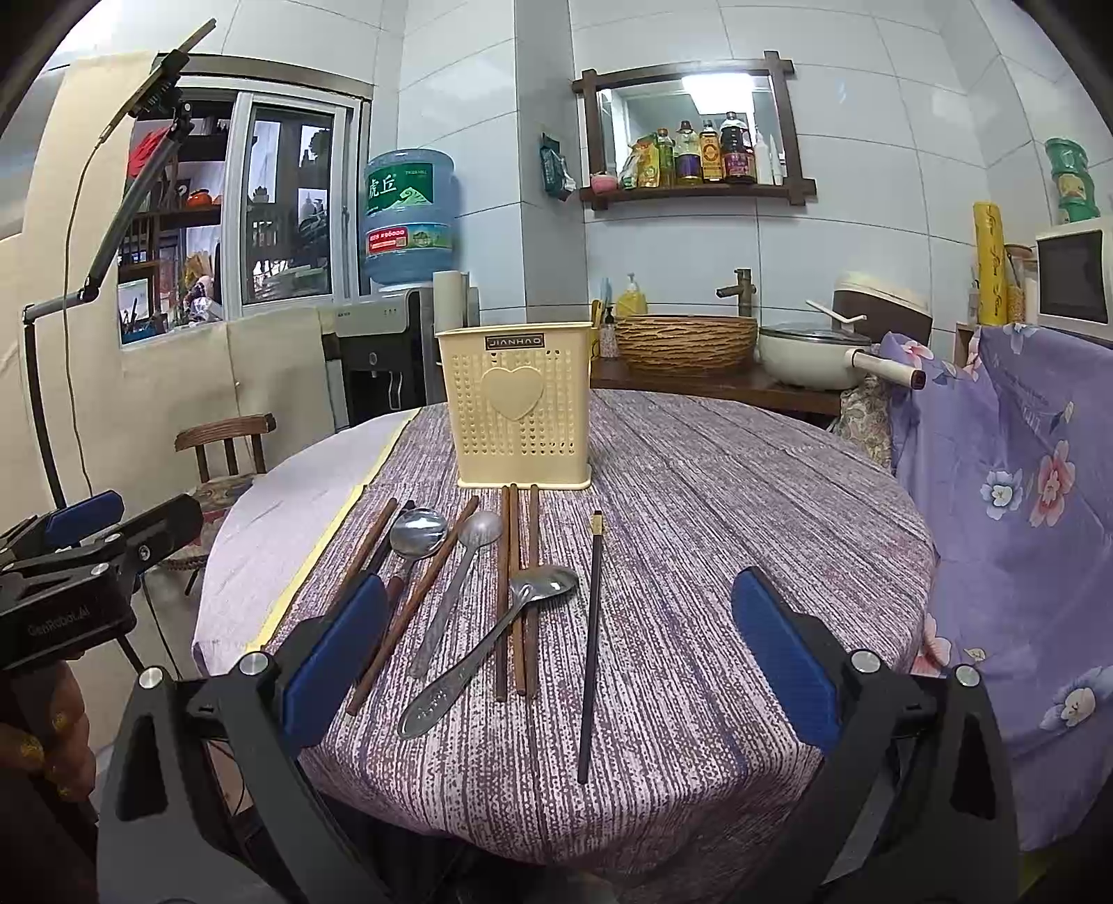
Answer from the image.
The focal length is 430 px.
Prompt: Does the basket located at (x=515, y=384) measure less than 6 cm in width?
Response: Nope

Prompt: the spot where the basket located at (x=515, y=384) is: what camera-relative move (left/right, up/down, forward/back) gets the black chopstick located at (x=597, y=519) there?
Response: Left 6.9 cm, up 11.4 cm, forward 3.9 cm

